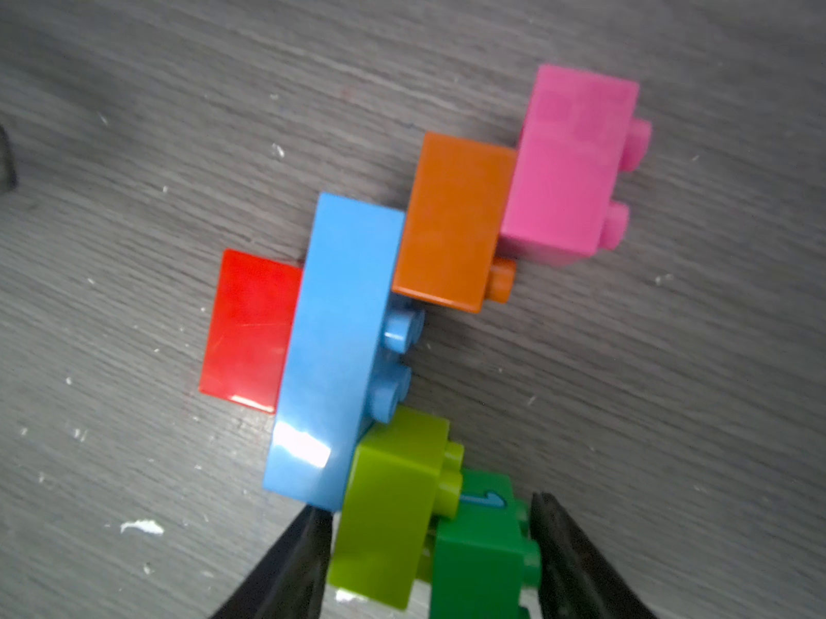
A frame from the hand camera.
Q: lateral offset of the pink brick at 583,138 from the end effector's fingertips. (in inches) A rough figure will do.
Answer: right: 1
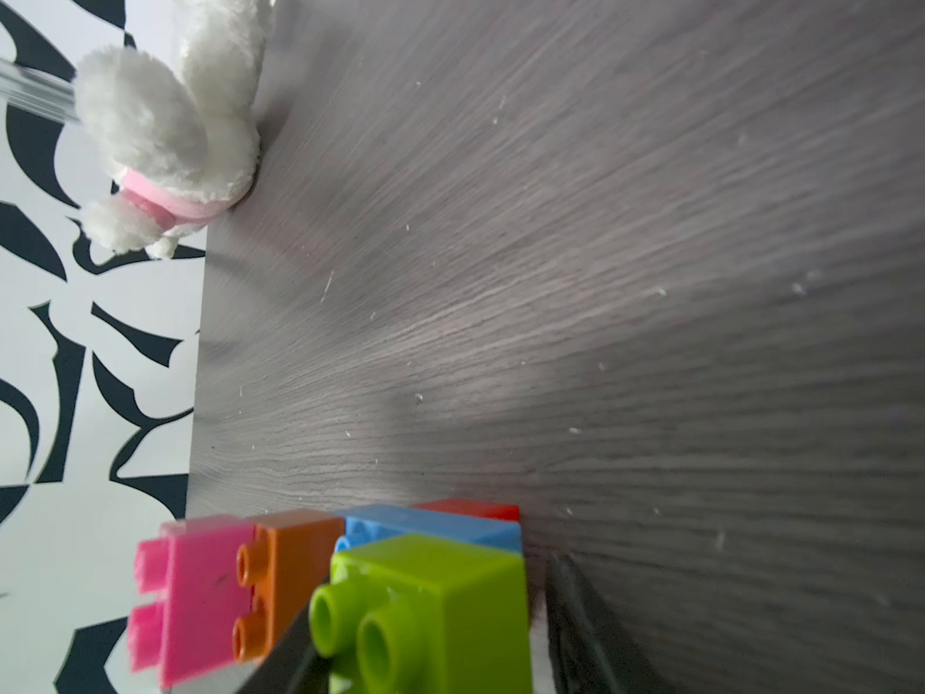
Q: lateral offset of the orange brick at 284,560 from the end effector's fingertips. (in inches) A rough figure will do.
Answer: left: 2
